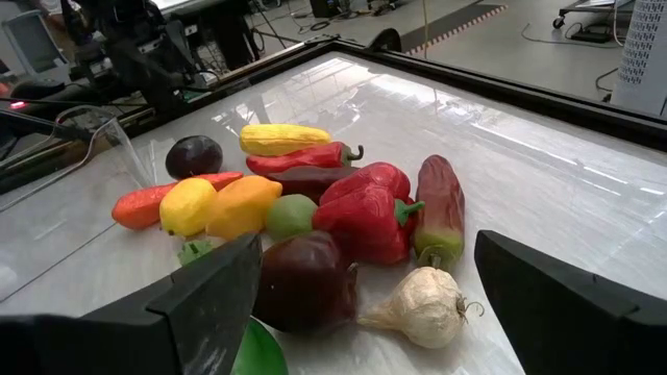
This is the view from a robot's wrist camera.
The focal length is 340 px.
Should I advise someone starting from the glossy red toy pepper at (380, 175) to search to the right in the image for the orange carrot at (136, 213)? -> no
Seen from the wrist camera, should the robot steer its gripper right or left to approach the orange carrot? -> left
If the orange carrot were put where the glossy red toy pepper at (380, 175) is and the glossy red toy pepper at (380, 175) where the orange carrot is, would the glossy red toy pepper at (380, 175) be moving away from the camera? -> yes
